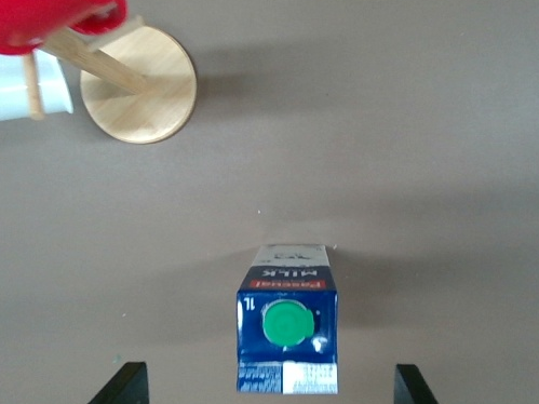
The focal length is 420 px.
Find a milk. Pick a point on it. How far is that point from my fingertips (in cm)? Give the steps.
Where the fingertips would meet: pixel (271, 388), depth ≈ 16.4 cm
Milk: pixel (287, 332), depth ≈ 29.4 cm
Forward = object depth − fingertip depth = 29.4 − 16.4 = 13.0 cm
Right of the fingertips ≈ 0.4 cm
Down from the fingertips ≈ 0.9 cm
Total distance = √(forward² + right² + down²) = √(13.0² + 0.4² + 0.9²) = 13.0 cm
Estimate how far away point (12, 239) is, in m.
0.49
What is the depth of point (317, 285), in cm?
32.1
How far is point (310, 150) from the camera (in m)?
0.47
